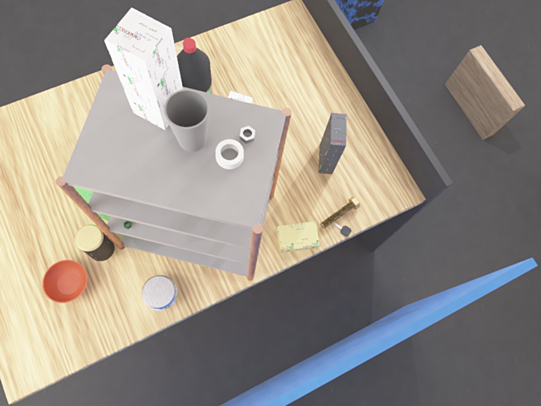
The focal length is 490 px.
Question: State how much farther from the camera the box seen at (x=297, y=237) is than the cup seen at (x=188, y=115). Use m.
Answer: 0.44

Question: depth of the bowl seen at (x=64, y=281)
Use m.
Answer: 1.23

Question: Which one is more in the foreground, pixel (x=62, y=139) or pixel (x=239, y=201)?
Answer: pixel (x=239, y=201)

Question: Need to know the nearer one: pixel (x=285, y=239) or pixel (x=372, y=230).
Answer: pixel (x=285, y=239)

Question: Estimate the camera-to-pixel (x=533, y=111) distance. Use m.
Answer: 2.23

